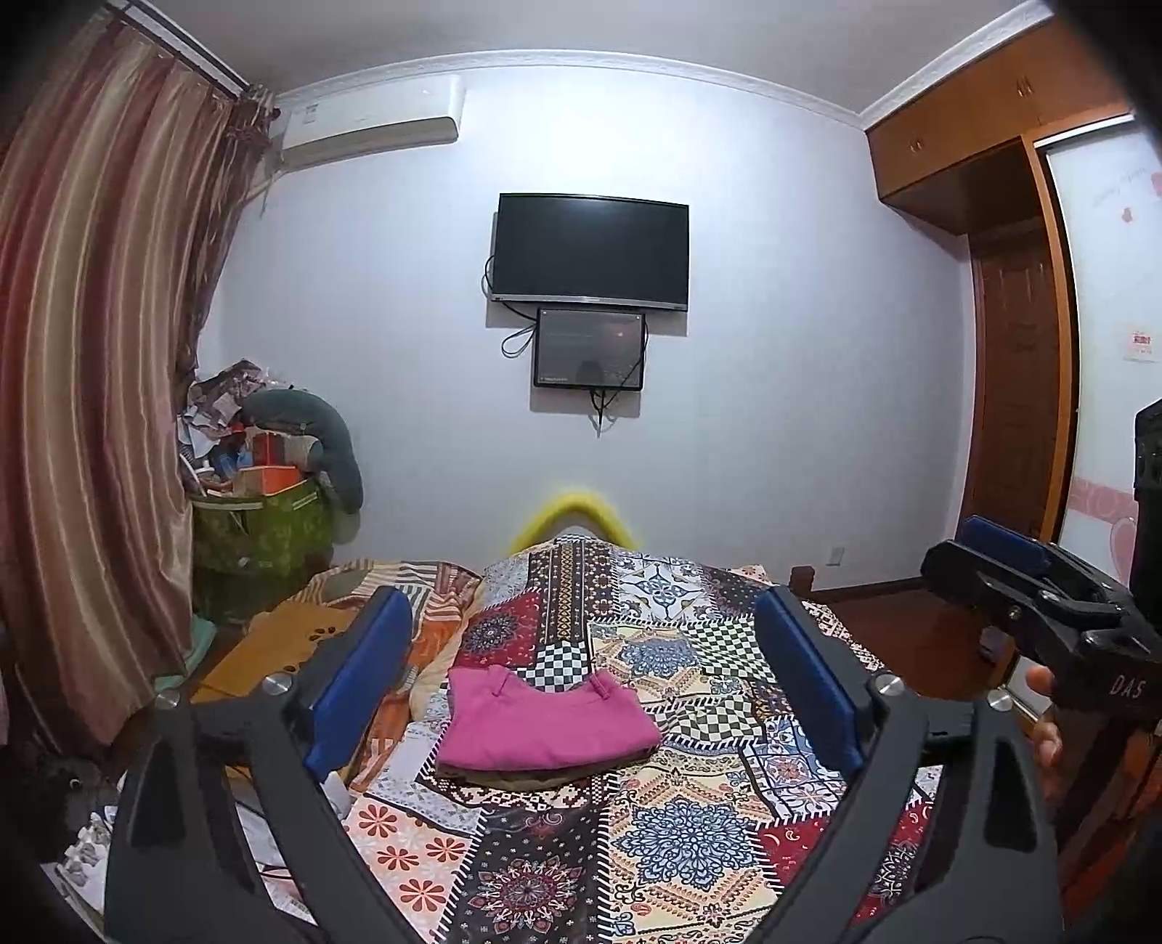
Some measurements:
Operator: Find the distance between the smaller screen at (x=588, y=348) and the quilt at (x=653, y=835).
1: 0.842 m 2: 1.479 m
Robot: 2
Operator: need width of the smaller screen
1: 0.391 m 2: 0.552 m
Robot: 1
Operator: Give me the depth of the smaller screen.
1: 2.680 m 2: 4.581 m 3: 1.568 m 4: 7.831 m
Robot: 3
